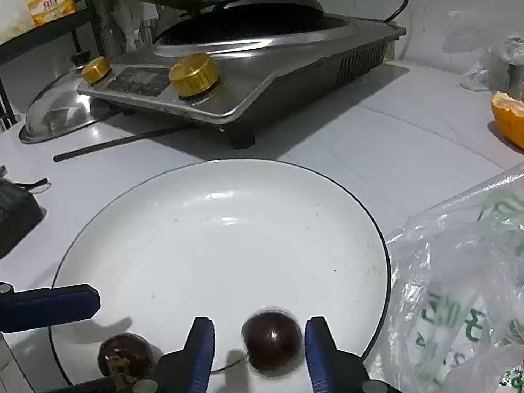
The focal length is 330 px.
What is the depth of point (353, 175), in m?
0.259
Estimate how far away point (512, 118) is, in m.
0.252
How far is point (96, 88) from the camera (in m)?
0.351
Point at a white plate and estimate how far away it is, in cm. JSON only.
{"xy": [220, 240], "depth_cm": 21.1}
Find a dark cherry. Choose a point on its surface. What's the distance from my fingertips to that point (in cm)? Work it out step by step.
Where the fingertips would meet: pixel (261, 330), depth ~ 12.9 cm
Dark cherry: pixel (270, 334), depth ~ 13.4 cm
Ahead = object depth - fingertip depth = 13.4 - 12.9 = 0.5 cm
Right of the fingertips ~ 0.4 cm
Down from the fingertips ~ 0.3 cm
Total distance = sqrt(ahead**2 + right**2 + down**2) = sqrt(0.5**2 + 0.4**2 + 0.3**2) = 0.7 cm
